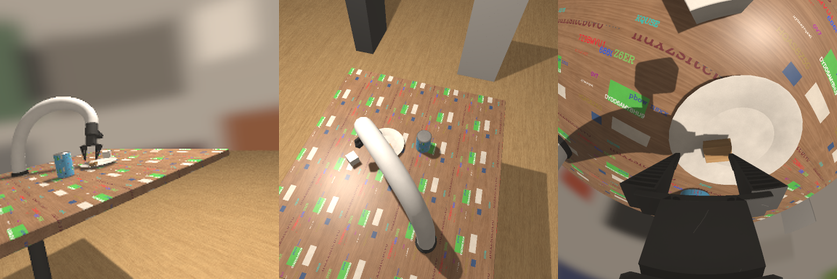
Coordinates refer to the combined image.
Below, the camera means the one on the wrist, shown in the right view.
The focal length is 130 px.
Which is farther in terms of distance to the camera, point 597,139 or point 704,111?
point 597,139

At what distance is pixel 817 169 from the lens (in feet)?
0.690

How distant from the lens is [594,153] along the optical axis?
0.236 m

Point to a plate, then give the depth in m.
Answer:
(740, 119), 0.147 m

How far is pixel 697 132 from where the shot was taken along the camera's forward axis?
0.533 ft

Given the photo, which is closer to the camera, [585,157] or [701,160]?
[701,160]

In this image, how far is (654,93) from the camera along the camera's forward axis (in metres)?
0.138

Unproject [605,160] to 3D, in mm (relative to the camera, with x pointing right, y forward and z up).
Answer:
(-227, 248, -52)

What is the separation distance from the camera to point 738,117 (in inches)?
5.75

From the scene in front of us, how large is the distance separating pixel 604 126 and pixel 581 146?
15.4 centimetres

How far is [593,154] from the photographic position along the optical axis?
0.791ft

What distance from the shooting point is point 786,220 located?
1.124 metres

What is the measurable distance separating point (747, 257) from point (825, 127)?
0.240 metres

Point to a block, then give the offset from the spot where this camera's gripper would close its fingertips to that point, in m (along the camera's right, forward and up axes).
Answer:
(717, 150), offset (0.018, 0.006, 0.006)

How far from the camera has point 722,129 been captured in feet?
0.523

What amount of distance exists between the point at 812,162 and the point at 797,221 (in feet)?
5.258

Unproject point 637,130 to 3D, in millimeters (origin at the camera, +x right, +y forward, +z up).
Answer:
(-93, 178, 14)

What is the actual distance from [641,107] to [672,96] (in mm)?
48

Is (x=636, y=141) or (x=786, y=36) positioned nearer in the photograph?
(x=786, y=36)
